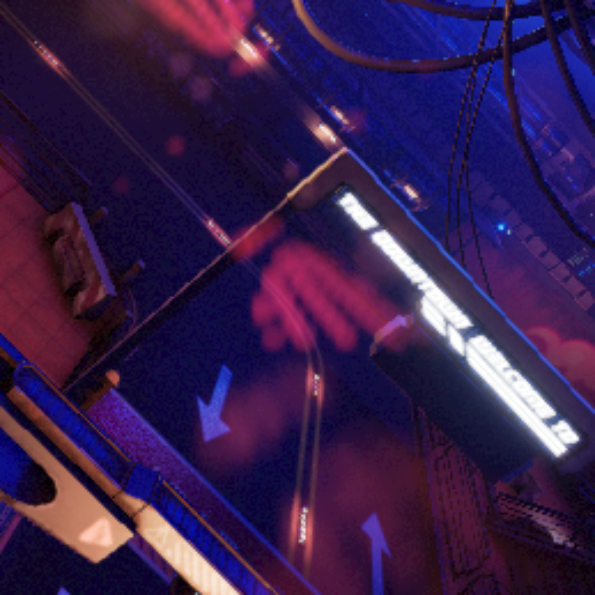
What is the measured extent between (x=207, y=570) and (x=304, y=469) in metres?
18.0

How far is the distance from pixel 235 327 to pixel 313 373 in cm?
349

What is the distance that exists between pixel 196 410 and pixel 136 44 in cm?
1742

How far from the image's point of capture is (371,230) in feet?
31.4

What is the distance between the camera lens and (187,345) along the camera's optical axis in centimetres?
1854

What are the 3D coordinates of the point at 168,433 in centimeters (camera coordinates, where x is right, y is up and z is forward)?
(-270, -261, 1599)

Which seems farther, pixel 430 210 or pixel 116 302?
pixel 430 210

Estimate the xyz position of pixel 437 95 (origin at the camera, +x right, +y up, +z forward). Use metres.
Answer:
(6.40, 9.37, 32.92)

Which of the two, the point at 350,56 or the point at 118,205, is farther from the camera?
the point at 118,205

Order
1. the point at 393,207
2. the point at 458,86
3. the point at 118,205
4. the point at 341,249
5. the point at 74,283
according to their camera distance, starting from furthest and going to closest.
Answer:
the point at 341,249, the point at 458,86, the point at 118,205, the point at 74,283, the point at 393,207

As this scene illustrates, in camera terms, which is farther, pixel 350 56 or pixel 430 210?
pixel 430 210

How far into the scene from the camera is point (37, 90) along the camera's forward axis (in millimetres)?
20092

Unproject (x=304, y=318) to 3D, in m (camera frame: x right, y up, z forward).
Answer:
(0.17, -0.47, 25.57)

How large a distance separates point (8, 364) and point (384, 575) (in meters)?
19.1

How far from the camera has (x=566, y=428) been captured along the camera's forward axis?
34.7ft

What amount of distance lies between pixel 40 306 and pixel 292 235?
645 inches

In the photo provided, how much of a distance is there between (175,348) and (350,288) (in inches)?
573

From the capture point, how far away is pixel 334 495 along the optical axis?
20.0 m

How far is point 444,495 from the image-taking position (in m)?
25.3

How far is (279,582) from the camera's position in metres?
16.2

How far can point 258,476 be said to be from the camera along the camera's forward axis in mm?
17733

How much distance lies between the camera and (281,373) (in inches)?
856

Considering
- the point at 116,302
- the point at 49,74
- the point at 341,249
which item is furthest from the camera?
the point at 341,249
